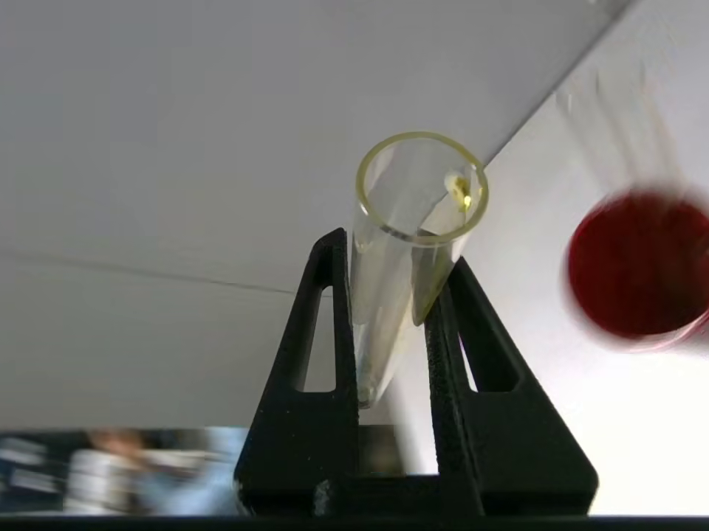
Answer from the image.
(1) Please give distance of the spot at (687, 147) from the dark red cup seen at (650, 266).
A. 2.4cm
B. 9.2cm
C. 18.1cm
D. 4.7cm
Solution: B
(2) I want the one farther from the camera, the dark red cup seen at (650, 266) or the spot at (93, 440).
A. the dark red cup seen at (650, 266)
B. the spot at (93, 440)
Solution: B
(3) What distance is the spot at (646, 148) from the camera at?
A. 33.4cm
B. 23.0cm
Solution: A
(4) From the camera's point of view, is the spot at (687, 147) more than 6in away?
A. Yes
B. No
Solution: A
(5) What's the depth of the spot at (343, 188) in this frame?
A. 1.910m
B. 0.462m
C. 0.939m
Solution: B
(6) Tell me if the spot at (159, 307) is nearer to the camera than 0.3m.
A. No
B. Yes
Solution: A
